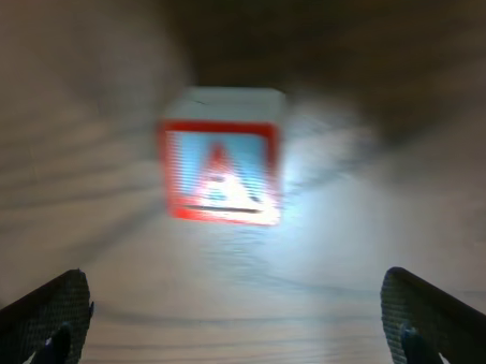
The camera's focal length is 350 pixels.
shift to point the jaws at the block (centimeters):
left 0.2 / up 4.4
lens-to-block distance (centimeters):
8.5
